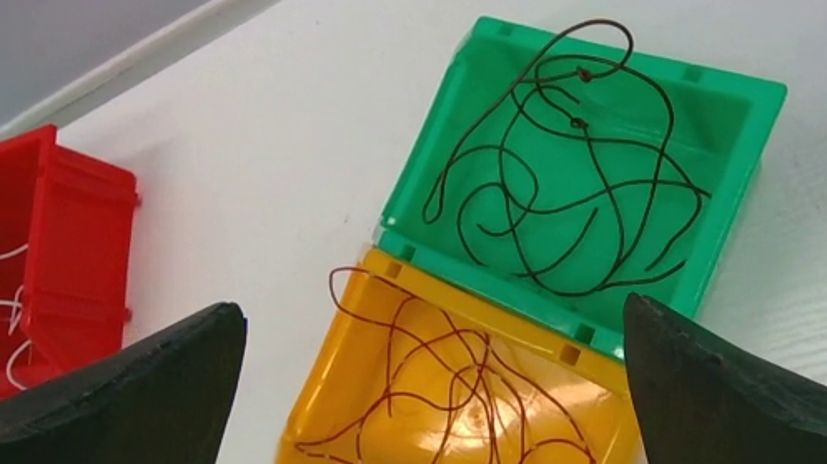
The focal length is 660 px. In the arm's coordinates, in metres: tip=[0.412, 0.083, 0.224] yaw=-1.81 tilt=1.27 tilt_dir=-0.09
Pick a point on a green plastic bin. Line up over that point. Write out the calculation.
Green plastic bin: pixel (726, 112)
Where the gripper would land: (576, 376)
Gap right in the picture ~ 0.066 m
Gap up in the picture ~ 0.104 m
Picture right, in the arm's axes = (cos(yaw), sin(yaw)) = (cos(-1.81), sin(-1.81)) = (-0.237, -0.972)
Picture up, in the arm's axes = (-sin(yaw), cos(yaw)) = (0.972, -0.237)
Move = gap right * picture right + gap up * picture up = 0.066 * (-0.237, -0.972) + 0.104 * (0.972, -0.237) = (0.085, -0.089) m
Goal = tip + move = (0.412, 0.083) + (0.085, -0.089) = (0.497, -0.006) m
Distance to move = sqrt(0.085**2 + (-0.089)**2) = 0.123 m
Lined up to begin with (within 0.02 m)? 0.123 >= 0.02, so no
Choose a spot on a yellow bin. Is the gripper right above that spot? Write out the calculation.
Yellow bin: pixel (460, 444)
Where the gripper would land: (576, 376)
Gap right in the picture ~ -0.086 m
Gap up in the picture ~ -0.020 m
Picture right, in the arm's axes = (cos(yaw), sin(yaw)) = (cos(-1.81), sin(-1.81)) = (-0.237, -0.972)
Picture up, in the arm's axes = (-sin(yaw), cos(yaw)) = (0.972, -0.237)
Move = gap right * picture right + gap up * picture up = -0.086 * (-0.237, -0.972) + (-0.020) * (0.972, -0.237) = (0.001, 0.088) m
Goal = tip + move = (0.412, 0.083) + (0.001, 0.088) = (0.413, 0.171) m
Distance to move = sqrt(0.001**2 + 0.088**2) = 0.088 m
Lined up (within 0.02 m)? 0.088 >= 0.02, so no
